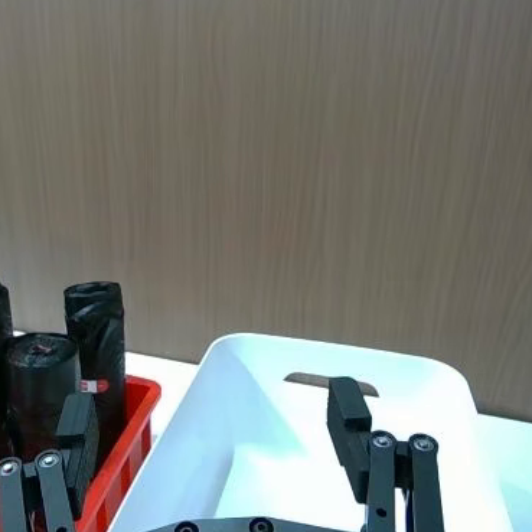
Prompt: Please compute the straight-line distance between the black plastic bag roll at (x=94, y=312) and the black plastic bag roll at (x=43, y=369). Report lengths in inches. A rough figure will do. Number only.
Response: 3

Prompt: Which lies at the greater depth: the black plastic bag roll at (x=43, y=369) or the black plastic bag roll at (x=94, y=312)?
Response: black plastic bag roll at (x=94, y=312)

